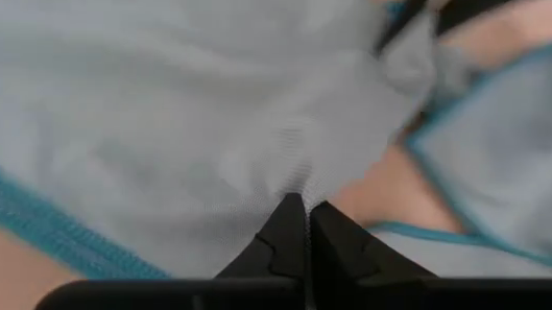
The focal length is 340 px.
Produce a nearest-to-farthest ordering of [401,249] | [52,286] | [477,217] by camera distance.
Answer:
[52,286], [401,249], [477,217]

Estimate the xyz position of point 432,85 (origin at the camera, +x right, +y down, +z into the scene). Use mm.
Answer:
(96, -43, 207)

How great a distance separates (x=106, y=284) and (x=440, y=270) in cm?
19.8

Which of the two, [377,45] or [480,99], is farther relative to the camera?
[480,99]

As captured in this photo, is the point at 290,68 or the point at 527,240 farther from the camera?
the point at 527,240

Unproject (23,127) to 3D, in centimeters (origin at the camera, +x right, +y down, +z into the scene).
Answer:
(-9.7, -1.0, 12.8)

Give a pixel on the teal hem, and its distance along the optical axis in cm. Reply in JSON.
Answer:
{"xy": [30, 227], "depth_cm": 11.8}

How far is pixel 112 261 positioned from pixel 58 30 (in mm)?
92

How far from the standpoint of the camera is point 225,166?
14.7 cm

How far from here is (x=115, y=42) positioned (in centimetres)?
13.7

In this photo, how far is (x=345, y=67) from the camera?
6.72 inches

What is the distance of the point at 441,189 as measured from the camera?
201mm

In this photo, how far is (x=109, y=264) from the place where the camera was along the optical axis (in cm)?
12.7

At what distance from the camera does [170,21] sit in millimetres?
149

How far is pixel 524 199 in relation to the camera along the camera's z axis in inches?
8.24

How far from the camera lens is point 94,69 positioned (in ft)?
0.446

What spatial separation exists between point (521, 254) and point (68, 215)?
0.246m

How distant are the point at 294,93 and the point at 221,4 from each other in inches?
2.17
